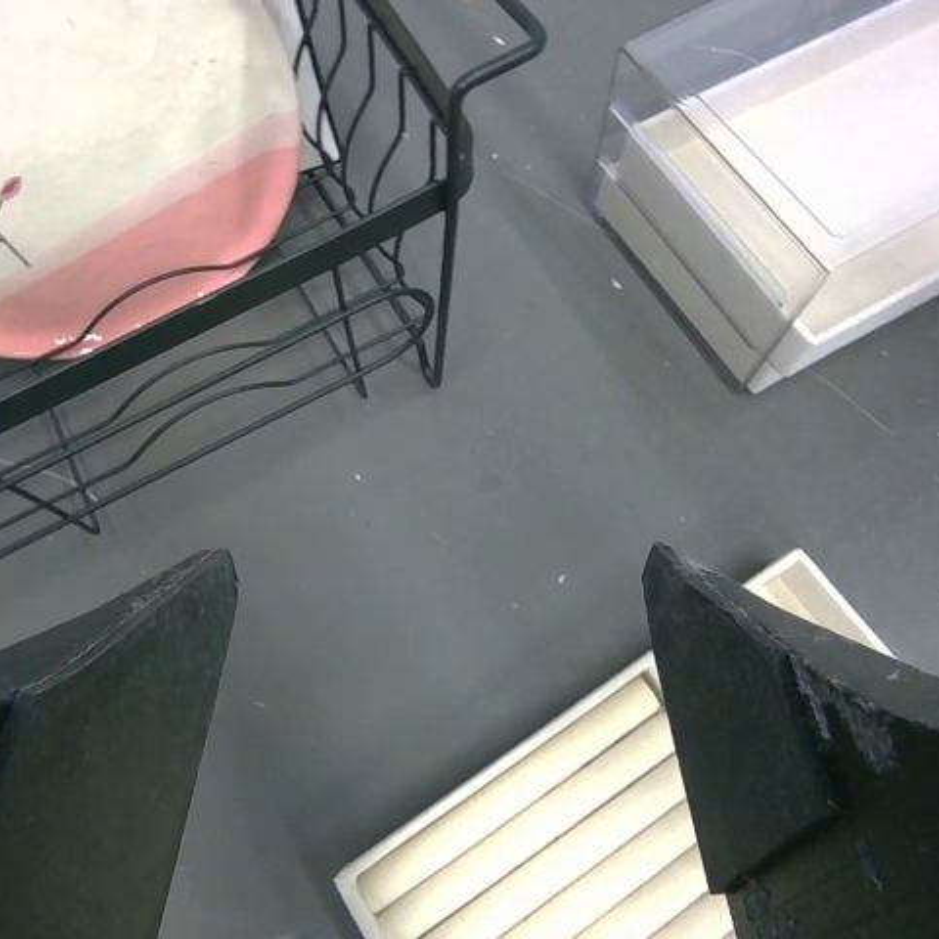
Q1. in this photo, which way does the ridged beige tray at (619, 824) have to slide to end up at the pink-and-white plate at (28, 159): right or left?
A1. Left

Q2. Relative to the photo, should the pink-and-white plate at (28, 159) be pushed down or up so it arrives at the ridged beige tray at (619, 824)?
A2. Down

